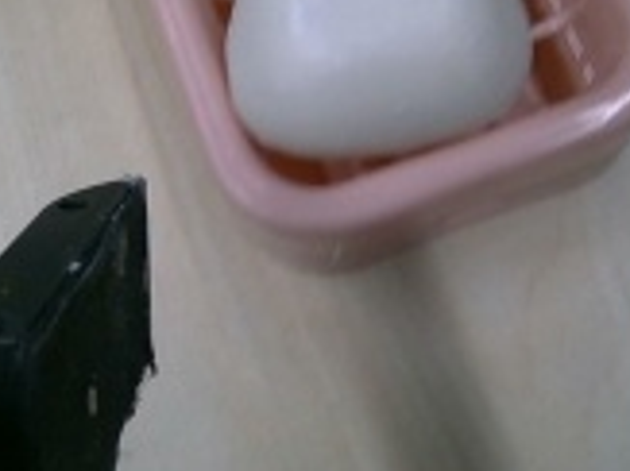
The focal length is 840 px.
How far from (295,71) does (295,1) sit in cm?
1.1

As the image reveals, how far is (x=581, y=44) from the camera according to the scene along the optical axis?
0.16m

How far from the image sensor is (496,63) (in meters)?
0.13

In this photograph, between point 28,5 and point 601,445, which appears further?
point 28,5

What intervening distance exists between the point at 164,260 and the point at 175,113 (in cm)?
3.2

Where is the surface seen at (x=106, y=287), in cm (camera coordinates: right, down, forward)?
(-2.1, 0.5, 8.6)

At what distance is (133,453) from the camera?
0.17 meters

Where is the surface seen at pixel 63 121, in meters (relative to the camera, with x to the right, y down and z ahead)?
(-0.054, -0.025, 0.180)

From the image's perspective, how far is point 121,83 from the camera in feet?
0.59

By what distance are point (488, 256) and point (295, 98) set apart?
5.7 centimetres

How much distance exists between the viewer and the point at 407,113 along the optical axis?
0.440 ft

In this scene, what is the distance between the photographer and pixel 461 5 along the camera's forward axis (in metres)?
0.13

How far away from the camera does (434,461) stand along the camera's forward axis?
16.3cm

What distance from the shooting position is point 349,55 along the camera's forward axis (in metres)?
0.13

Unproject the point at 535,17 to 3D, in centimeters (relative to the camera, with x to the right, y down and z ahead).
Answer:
(4.4, -4.3, 16.4)

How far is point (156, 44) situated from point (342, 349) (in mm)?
77

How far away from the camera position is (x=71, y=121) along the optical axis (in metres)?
0.18

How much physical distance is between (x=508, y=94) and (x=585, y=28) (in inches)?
1.23

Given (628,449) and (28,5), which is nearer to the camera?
(628,449)

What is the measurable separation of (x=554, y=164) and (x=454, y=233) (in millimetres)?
31
